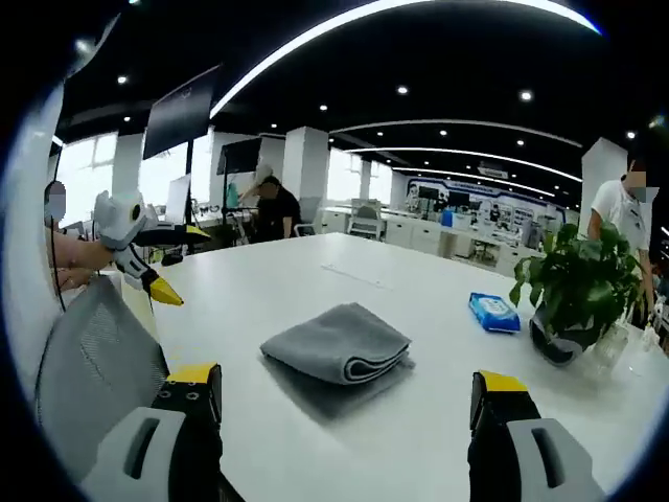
> What's the depth to the towel at pixel (338, 342)? [m]
0.328 metres.
> Can you measure the surface at (315, 174) to the surface at (223, 333)? [m]
4.412 metres.
> How far into the scene is the blue packet at pixel (493, 310), counting from the camera? [m]
0.457 metres.
> From where the camera is, is the table at pixel (418, 439) the more distant one compared to the surface at (274, 135)?
No.
